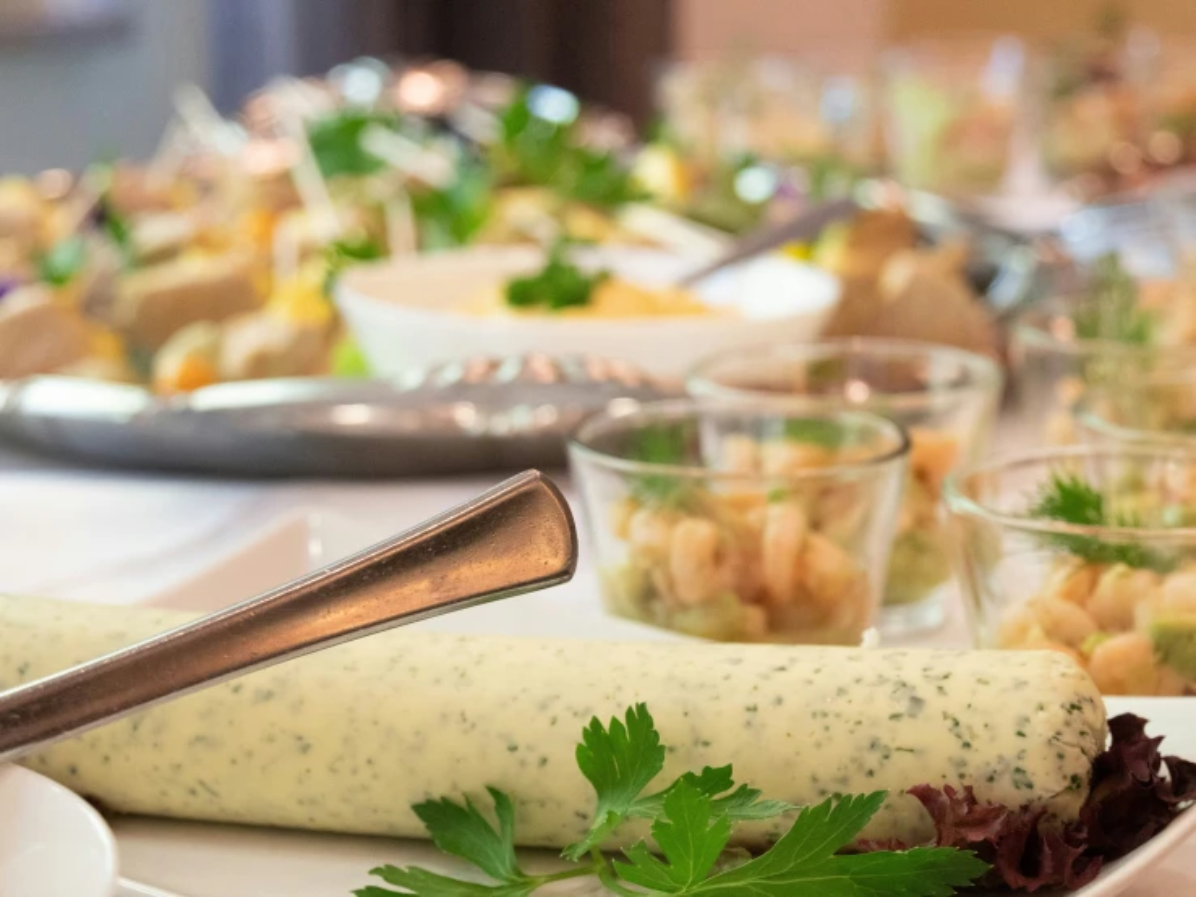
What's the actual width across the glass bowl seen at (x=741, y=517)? Close to 7 cm.
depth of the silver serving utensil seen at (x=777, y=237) 88 cm or so.
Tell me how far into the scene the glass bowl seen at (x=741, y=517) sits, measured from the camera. Depth: 56 cm.
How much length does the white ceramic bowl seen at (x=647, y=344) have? Maybe 15 cm.
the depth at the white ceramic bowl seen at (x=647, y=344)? Around 77 cm.
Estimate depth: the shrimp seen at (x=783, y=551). Roughly 56 cm from the viewpoint.
